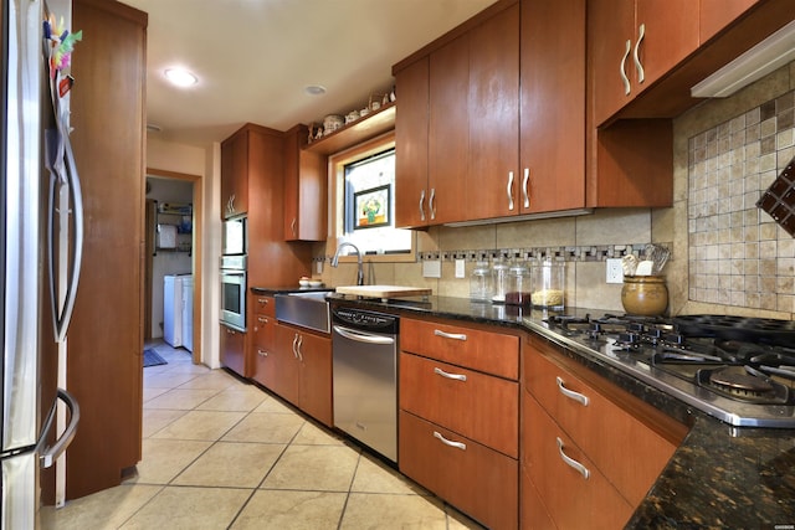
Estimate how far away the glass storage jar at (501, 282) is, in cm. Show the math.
Edge pixels: (501, 261), (500, 303)
Actual size ~ 22.9 cm
Apparent size = sqrt((501 - 500)**2 + (303 - 261)**2) = 42 px
Focal length ~ 370 px
Depth = focal length * actual size / apparent size = 370 * 22.9 / 42 = 201.7 cm
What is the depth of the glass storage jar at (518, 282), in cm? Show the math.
Edge pixels: (521, 264), (517, 305)
Actual size ~ 21.7 cm
Apparent size = sqrt((521 - 517)**2 + (305 - 264)**2) = 41 px
Depth = focal length * actual size / apparent size = 370 * 21.7 / 41 = 195.8 cm
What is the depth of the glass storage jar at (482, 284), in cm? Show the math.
Edge pixels: (481, 261), (480, 301)
Actual size ~ 23.1 cm
Apparent size = sqrt((481 - 480)**2 + (301 - 261)**2) = 40 px
Depth = focal length * actual size / apparent size = 370 * 23.1 / 40 = 213.7 cm
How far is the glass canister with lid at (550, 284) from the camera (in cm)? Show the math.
Edge pixels: (548, 259), (548, 309)
Actual size ~ 25.4 cm
Apparent size = 309 - 259 = 50 px
Depth = focal length * actual size / apparent size = 370 * 25.4 / 50 = 188.0 cm
